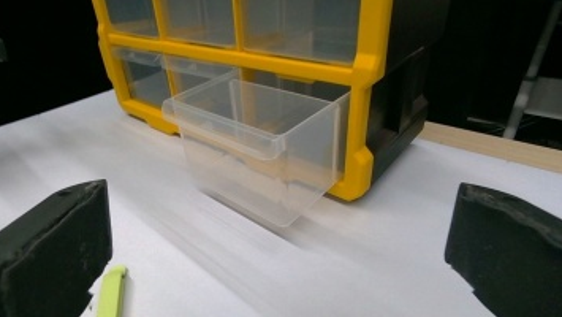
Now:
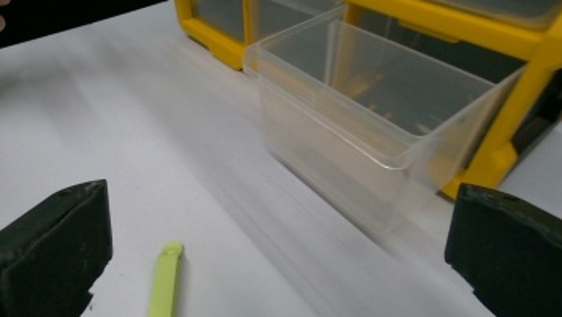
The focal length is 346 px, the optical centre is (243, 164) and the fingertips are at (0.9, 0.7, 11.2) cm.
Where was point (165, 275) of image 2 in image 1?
[110, 290]
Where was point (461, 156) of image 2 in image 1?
[334, 162]
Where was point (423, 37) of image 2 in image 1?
[295, 83]
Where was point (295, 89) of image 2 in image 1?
[200, 123]
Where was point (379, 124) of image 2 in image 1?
[255, 132]
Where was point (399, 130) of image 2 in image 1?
[268, 134]
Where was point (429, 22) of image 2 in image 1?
[293, 72]
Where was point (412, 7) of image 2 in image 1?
[280, 63]
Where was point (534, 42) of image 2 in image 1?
[349, 73]
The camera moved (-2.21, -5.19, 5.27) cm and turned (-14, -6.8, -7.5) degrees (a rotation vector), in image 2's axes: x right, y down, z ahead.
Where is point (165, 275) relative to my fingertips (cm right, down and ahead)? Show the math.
Same point in image 1: (110, 290)
Lens distortion: small
With the camera's turn undone = (110, 290) rotated by (14, 6.8, 7.5) degrees = (152, 184)
Shift in y = 184 − 275 = -91 px
Pixels from centre = 184 − 164 = 20 px
Depth = (focal length × move down − pixels from centre × move ahead) ÷ shift = (346 × (-5.19) − 20 × 5.27) ÷ (-91) = (-1795.74 − 105.4) ÷ (-91) = -1901.14 ÷ (-91) = 20.9 cm
Right of the camera = (x − centre x) × depth ÷ focal length = (165 − 243) × 20.9 ÷ 346 = -4.7 cm
Down from the camera = (y − centre y) × depth ÷ focal length = (275 − 164) × 20.9 ÷ 346 = 6.7 cm
Offset = (right, down, depth) − fingertips = (-4.7, 6.7, 20.9) − (0.9, 0.7, 11.2) = (-5.6, 6.0, 9.7) cm
If I closed now, would that point be between the fingertips? no
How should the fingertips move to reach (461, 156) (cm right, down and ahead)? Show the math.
Same point in image 1: (334, 162)
Lens distortion: small
With the camera's turn undone = (334, 162) rotated by (14, 6.8, 7.5) degrees = (388, 90)
Shift in x = 388 − 461 = -73 px
Pixels from centre = 388 − 243 = 145 px
Depth = (focal length × move right − pixels from centre × move ahead) ÷ shift = (346 × (-2.21) − 145 × 5.27) ÷ (-73) = (-764.66 − 764.15) ÷ (-73) = -1528.81 ÷ (-73) = 20.9 cm
Right of the camera ≈ 13.3 cm
Down from the camera ≈ -0.5 cm
Offset = (right, down, depth) − fingertips = (13.3, -0.5, 20.9) − (0.9, 0.7, 11.2) = (12.4, -1.2, 9.7) cm
If I closed now, would that point be between the fingertips? no
